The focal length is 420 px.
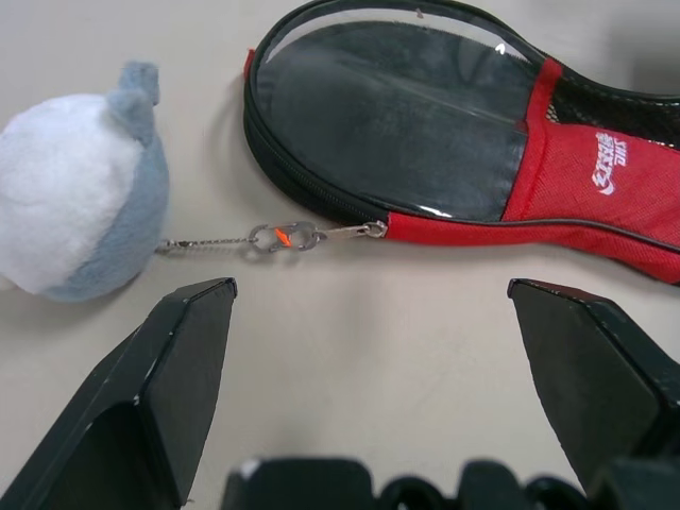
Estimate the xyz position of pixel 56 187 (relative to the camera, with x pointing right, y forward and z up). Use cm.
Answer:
(-9.5, 13.9, 2.3)

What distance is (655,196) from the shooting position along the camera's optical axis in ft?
0.642

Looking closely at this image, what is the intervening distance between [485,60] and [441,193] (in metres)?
0.110

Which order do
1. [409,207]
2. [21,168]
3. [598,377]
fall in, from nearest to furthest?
1. [598,377]
2. [21,168]
3. [409,207]

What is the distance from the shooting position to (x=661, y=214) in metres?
0.194

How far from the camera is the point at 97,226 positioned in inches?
5.76

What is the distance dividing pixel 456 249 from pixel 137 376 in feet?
0.568

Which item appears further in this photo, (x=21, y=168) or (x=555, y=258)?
(x=555, y=258)

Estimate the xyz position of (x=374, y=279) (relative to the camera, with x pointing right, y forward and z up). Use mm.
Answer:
(16, 196, -11)

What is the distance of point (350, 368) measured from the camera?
0.176 metres

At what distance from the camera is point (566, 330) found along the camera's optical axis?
0.079 m

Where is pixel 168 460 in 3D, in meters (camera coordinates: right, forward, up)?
(-0.026, 0.064, -0.031)

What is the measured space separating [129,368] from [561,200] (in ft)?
0.644

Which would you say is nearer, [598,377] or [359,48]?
[598,377]

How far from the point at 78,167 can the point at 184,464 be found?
11.6 centimetres

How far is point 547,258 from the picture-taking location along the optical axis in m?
0.208

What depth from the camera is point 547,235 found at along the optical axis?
198mm

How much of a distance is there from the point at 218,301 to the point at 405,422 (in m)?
0.107

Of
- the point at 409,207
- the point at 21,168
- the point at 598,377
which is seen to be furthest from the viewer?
the point at 409,207

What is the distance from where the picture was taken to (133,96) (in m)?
0.143

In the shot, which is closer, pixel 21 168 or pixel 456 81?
pixel 21 168

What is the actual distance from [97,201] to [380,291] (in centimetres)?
11.9

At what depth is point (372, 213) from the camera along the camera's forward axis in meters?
0.190
